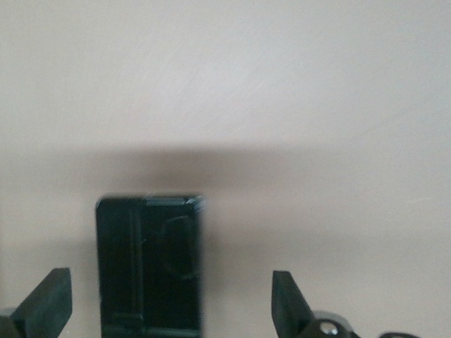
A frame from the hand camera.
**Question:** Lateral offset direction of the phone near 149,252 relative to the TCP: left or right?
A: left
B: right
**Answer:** A

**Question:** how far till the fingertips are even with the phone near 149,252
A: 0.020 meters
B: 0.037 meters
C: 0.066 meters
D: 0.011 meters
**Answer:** C

